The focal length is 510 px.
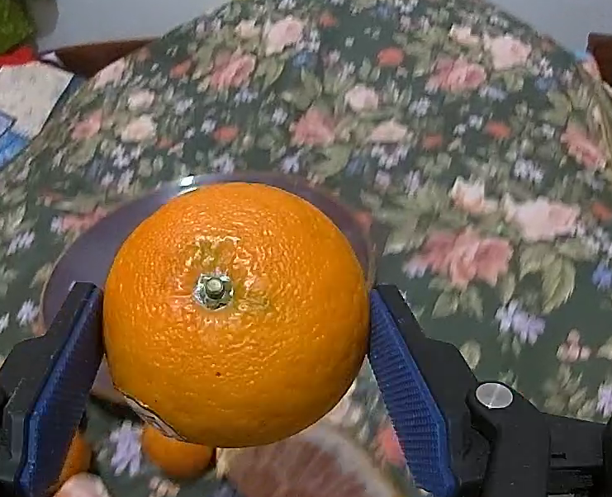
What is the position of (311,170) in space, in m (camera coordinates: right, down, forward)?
(0.005, -0.065, 0.423)

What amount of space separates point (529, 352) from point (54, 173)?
457 mm

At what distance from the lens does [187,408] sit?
0.317ft

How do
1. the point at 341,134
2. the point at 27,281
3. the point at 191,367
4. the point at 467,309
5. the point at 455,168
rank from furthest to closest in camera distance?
the point at 341,134 > the point at 455,168 > the point at 27,281 > the point at 467,309 > the point at 191,367

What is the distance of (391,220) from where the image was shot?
340 millimetres

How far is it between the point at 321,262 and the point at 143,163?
1.266 ft

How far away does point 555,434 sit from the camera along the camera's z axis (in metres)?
0.075

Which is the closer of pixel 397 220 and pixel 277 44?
pixel 397 220

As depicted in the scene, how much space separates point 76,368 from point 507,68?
0.521m

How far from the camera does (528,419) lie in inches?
2.88

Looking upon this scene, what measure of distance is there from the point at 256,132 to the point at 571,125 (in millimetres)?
308

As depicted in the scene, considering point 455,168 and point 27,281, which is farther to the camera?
point 455,168

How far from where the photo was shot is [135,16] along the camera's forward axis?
1473mm

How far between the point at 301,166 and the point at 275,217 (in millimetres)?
323

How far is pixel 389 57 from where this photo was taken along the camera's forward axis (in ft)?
1.711

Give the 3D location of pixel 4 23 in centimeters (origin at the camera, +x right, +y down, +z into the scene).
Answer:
(-99.0, -72.7, 135.5)

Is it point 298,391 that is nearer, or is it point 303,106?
point 298,391

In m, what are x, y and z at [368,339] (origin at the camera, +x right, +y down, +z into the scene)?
(0.014, 0.021, 0.115)

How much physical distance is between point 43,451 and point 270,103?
453 mm

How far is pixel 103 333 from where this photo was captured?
0.356ft

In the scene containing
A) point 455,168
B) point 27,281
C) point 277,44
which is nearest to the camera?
point 27,281

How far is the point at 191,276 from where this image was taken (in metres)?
0.102

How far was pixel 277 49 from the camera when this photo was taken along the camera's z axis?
1.769 ft
